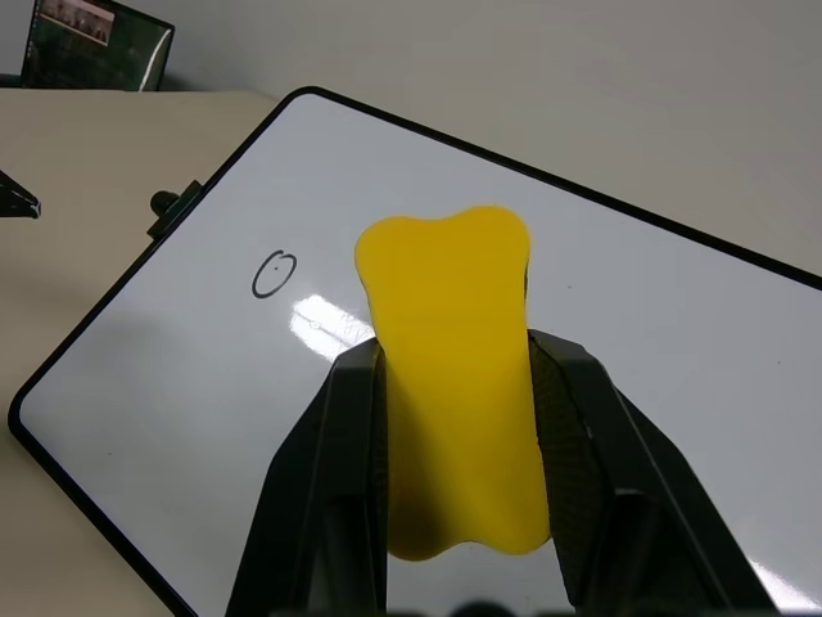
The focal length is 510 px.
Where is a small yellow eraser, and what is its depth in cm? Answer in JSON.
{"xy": [454, 373], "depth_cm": 9.3}
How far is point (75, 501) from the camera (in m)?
0.180
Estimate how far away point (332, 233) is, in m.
0.209
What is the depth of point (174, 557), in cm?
16.6
